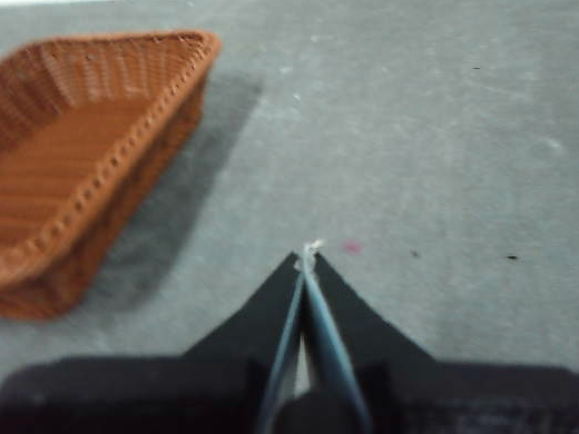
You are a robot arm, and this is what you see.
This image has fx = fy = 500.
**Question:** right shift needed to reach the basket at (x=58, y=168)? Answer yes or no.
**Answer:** No

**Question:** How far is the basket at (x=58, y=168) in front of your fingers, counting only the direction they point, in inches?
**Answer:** 10.4 in

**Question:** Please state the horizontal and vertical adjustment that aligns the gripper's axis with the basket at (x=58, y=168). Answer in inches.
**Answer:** Left: 7.8 in, down: 2.9 in

